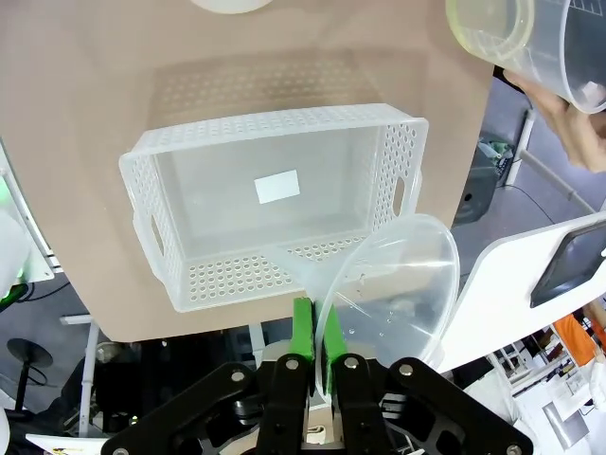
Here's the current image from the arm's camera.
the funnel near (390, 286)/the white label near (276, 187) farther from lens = The white label
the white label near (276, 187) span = 0.05 meters
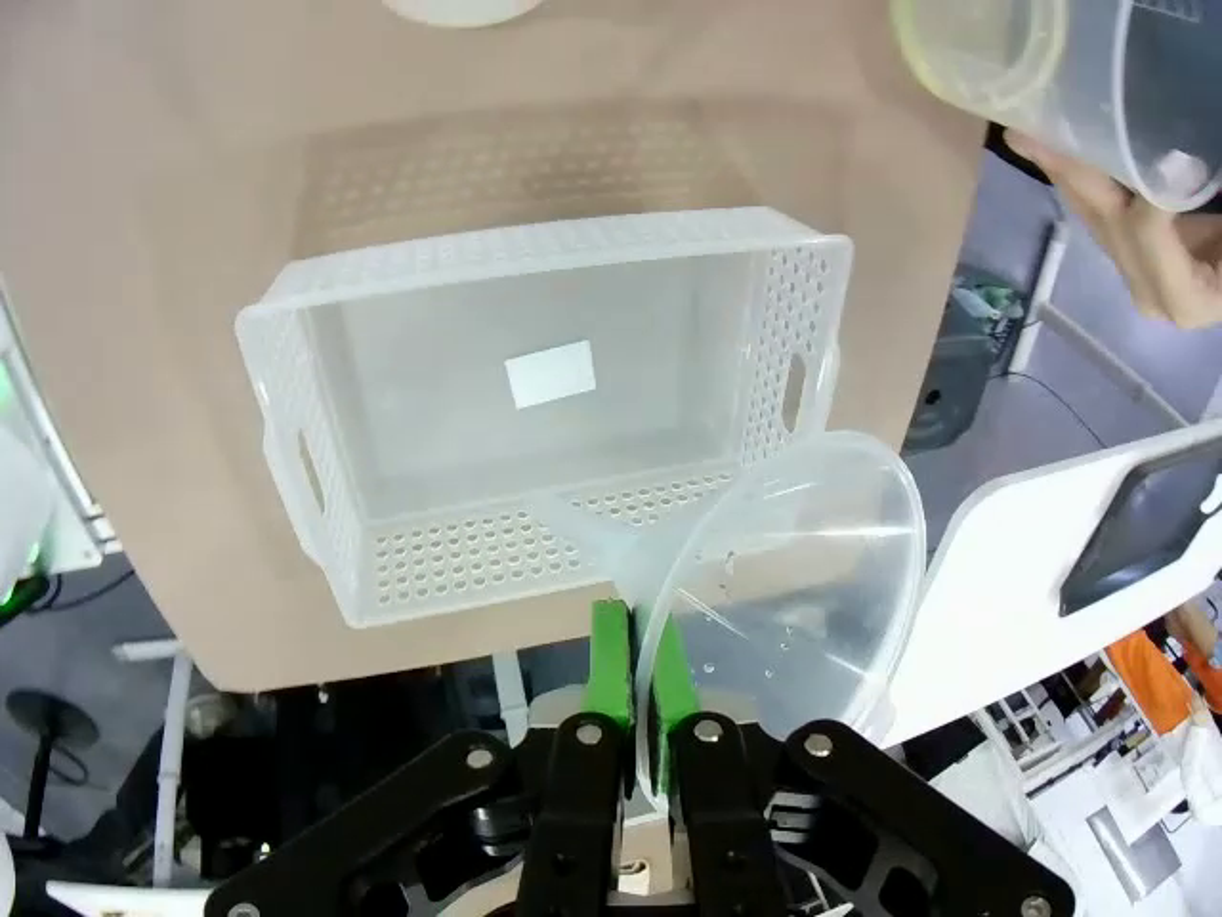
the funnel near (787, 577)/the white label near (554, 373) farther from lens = The white label
